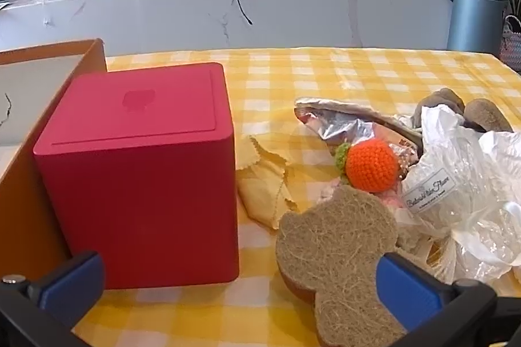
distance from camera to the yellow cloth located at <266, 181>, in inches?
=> It's roughly 14.7 in from the lens.
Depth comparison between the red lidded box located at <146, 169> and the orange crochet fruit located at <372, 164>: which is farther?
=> My answer is the orange crochet fruit.
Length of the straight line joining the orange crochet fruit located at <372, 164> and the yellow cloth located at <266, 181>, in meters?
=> About 0.099 m, straight-line.
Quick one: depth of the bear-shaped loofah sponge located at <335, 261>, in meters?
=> Somewhere near 0.246 m.
